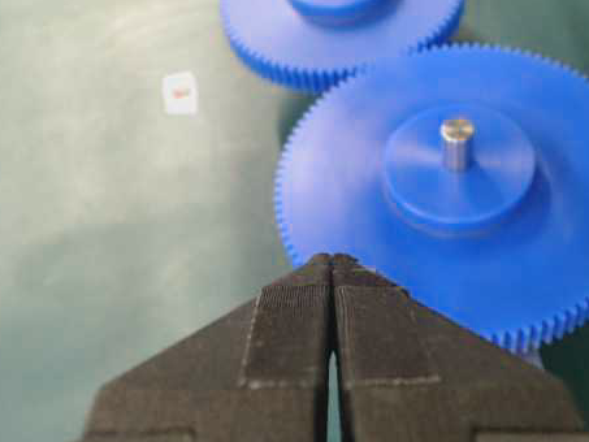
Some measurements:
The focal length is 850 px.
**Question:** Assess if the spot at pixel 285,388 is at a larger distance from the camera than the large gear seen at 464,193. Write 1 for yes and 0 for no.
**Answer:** 0

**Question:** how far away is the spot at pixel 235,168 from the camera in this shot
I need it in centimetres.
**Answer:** Looks like 42.0 cm.

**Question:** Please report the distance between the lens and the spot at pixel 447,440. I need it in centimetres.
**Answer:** Estimated at 8.1 cm.

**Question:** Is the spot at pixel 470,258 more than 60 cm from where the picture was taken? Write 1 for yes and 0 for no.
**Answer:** 0

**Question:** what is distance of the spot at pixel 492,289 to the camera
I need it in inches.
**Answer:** The camera is 11.8 in from the spot at pixel 492,289.

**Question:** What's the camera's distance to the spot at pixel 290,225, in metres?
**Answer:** 0.330 m.

